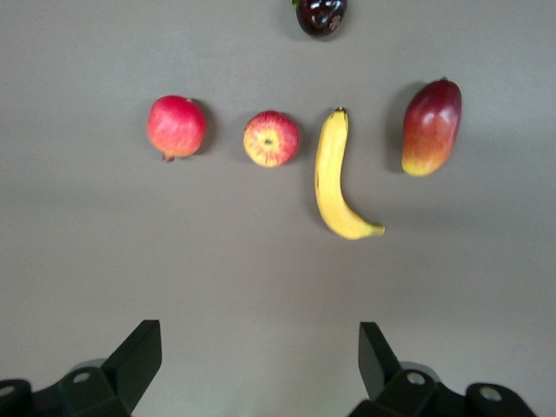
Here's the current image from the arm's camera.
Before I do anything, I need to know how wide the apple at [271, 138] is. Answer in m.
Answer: Close to 0.069 metres.
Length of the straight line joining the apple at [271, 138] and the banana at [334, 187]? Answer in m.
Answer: Looks like 0.111 metres.
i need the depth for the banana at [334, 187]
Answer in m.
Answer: It's about 0.461 metres away.
